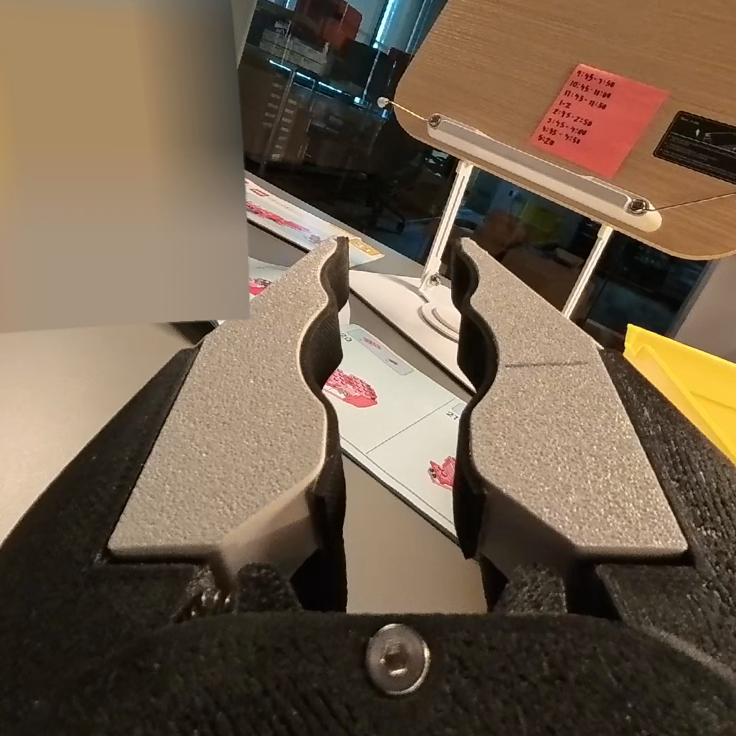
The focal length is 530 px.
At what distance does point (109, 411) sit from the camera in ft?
0.802

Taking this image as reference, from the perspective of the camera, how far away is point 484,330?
0.099m

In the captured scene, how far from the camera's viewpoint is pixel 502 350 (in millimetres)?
94

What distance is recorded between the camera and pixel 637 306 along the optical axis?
3.957m

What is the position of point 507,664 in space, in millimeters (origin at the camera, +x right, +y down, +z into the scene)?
(13, 27, 54)

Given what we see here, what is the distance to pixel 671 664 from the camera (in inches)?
2.07

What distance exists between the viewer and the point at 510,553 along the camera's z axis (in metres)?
0.075

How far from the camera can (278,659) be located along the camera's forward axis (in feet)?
0.183

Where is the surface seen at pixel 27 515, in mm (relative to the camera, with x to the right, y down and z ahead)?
(-43, 18, 75)

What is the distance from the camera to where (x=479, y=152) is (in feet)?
1.386

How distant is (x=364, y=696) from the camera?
0.053 m

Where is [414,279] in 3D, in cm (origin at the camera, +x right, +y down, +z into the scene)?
(5.5, -10.5, 58.1)

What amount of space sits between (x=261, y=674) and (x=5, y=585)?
0.034m
